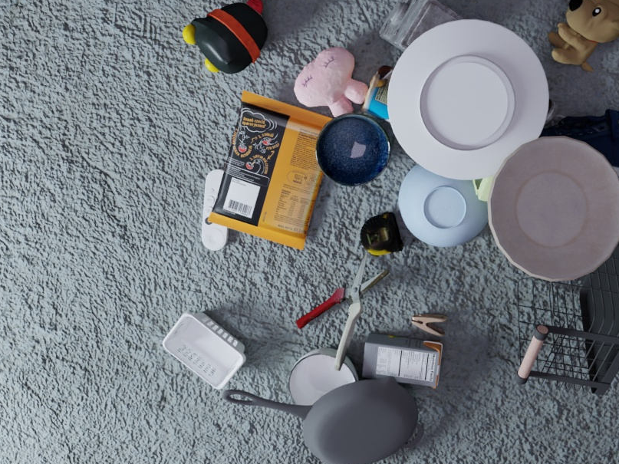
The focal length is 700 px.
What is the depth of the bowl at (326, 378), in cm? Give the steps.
Endpoints: (289, 393), (350, 360)
Real span ≈ 11.5 cm
Apparent span = √((350 − 289)² + (393 − 360)²) = 69 px
Depth = focal length × real span / apparent span = 700 × 11.5 / 69 = 116.7 cm
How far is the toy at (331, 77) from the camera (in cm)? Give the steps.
Endpoints: (293, 87), (368, 87)
Real span ≈ 11.5 cm
Apparent span = 368 − 293 = 75 px
Depth = focal length × real span / apparent span = 700 × 11.5 / 75 = 107.3 cm
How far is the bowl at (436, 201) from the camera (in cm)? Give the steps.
Endpoints: (398, 206), (487, 206)
Real span ≈ 13.8 cm
Apparent span = 487 − 398 = 89 px
Depth = focal length × real span / apparent span = 700 × 13.8 / 89 = 108.5 cm
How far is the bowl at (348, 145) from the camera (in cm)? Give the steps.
Endpoints: (315, 149), (390, 149)
Real span ≈ 11.6 cm
Apparent span = 390 − 315 = 75 px
Depth = focal length × real span / apparent span = 700 × 11.6 / 75 = 108.3 cm
